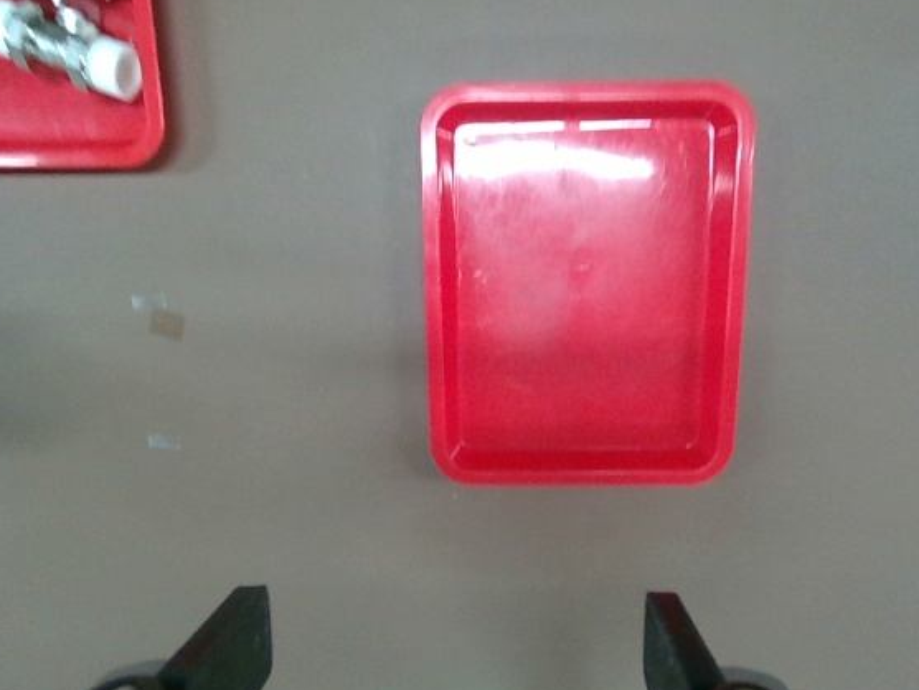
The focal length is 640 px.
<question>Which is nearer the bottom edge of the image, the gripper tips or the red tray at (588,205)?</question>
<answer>The gripper tips.</answer>
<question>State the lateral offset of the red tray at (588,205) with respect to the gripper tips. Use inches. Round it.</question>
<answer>3 in right.</answer>
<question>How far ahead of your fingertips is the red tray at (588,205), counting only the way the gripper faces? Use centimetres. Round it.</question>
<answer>About 40 cm.</answer>
